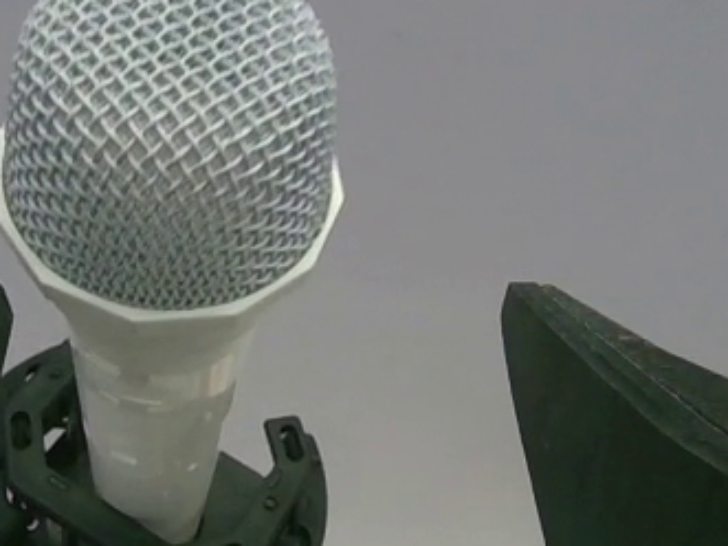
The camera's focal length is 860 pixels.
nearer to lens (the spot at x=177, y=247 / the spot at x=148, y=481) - The spot at x=177, y=247
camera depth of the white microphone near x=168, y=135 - 9.1 cm
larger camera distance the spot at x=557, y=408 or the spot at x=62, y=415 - The spot at x=62, y=415
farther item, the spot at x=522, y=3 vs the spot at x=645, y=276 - The spot at x=645, y=276
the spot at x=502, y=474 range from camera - 56.1 cm
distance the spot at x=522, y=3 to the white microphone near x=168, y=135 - 28.7 cm
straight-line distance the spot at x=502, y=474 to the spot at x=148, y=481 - 39.7 cm
